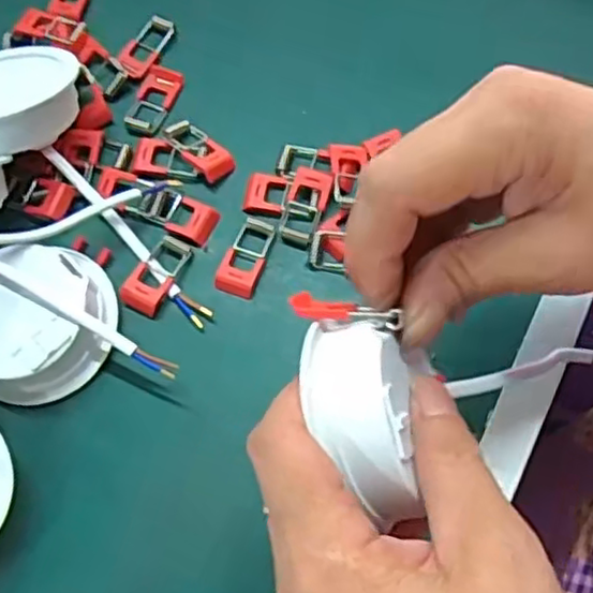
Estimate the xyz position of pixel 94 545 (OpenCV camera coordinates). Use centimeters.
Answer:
(-8.4, 10.3, 30.1)

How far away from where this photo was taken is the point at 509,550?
183mm

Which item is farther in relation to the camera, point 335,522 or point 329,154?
point 329,154

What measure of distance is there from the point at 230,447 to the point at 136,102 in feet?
0.593

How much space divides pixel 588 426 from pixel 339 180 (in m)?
0.177

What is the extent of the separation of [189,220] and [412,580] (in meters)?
0.213

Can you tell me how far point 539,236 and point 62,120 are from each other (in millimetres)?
243

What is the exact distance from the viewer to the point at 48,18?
0.390m

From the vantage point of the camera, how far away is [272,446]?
0.198 metres

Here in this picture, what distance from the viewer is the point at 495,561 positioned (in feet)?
0.592

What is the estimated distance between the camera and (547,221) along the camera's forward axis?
21.2 centimetres

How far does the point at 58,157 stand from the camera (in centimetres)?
34.9

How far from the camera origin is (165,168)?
354mm

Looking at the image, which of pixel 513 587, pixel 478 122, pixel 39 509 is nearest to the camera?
pixel 513 587

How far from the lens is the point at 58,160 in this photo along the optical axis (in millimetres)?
349

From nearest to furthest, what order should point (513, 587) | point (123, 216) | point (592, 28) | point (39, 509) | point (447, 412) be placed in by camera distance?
point (513, 587)
point (447, 412)
point (39, 509)
point (123, 216)
point (592, 28)

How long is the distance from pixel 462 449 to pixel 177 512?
0.484 feet

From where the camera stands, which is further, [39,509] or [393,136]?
[393,136]

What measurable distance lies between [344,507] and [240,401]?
13.4 cm

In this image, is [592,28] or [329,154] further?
[592,28]

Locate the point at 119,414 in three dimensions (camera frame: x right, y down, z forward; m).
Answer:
(-0.077, 0.051, 0.317)

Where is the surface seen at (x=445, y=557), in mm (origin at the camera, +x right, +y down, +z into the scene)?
(39, 68, 188)

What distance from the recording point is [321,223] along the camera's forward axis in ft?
1.113
